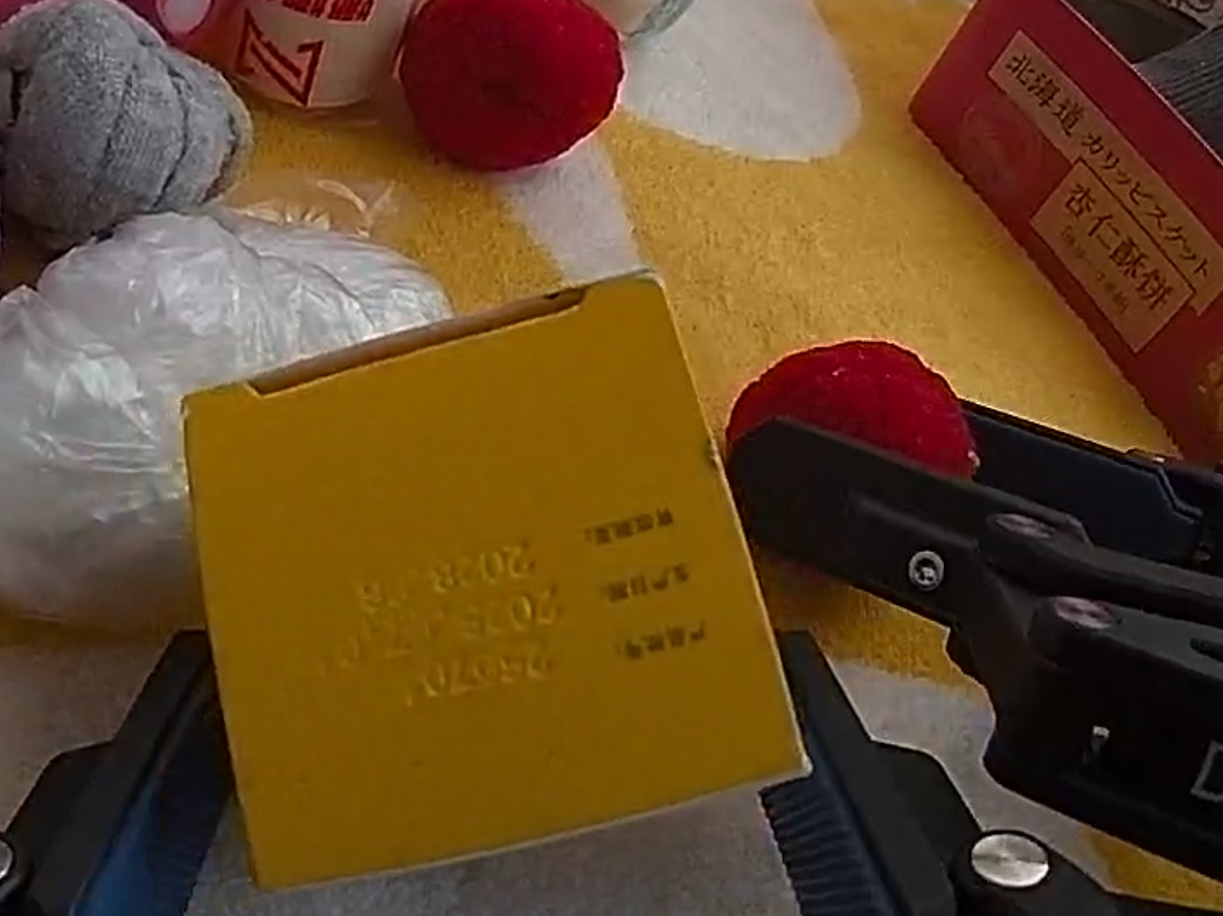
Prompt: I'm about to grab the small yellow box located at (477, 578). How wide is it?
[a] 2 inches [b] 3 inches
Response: [a] 2 inches

